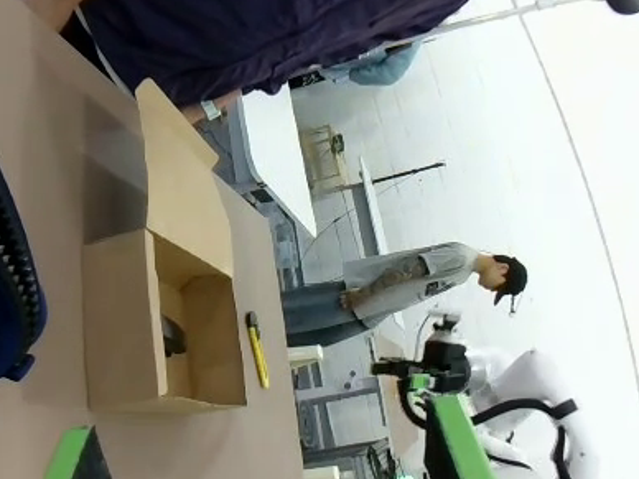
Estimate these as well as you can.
The distance of the surface at (155, 413) from the surface at (261, 371) is about 0.397 m.
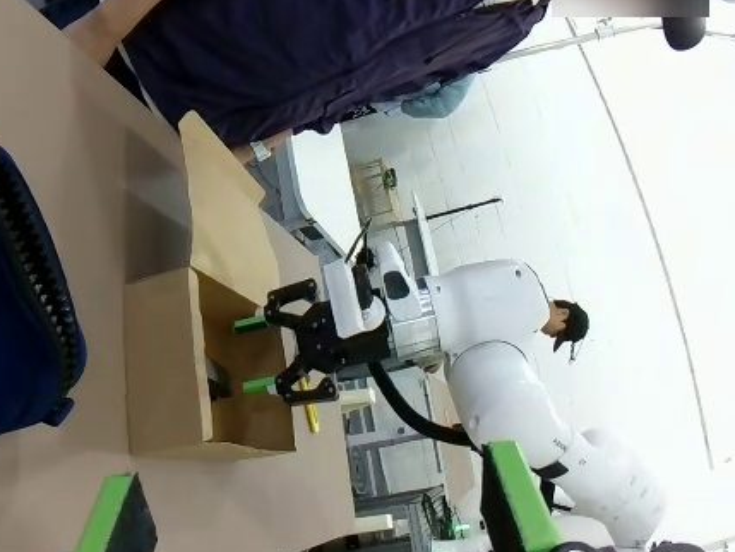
The distance of the surface at (304, 167) from the surface at (689, 482) is about 3.515 m.
